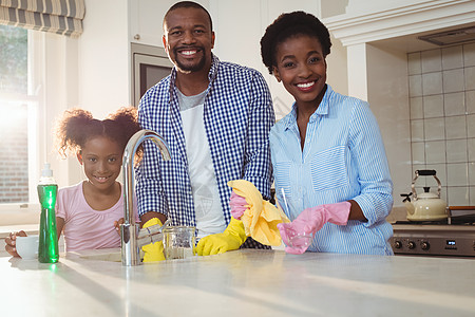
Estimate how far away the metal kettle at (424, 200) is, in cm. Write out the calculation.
Opposite edges: (424, 169), (424, 221)
Physical size ≈ 22.9 cm
Size in pixels = 221 - 169 = 52 px
Focal length ≈ 600 px
Depth = focal length · physical size / size in pixels = 600 · 22.9 / 52 = 264.2 cm
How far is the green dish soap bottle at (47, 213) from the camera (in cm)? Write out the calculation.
Opposite edges: (47, 163), (48, 263)
Physical size ≈ 23.6 cm
Size in pixels = √((48 - 47)² + (263 - 163)²) = 100 px
Depth = focal length · physical size / size in pixels = 600 · 23.6 / 100 = 141.6 cm
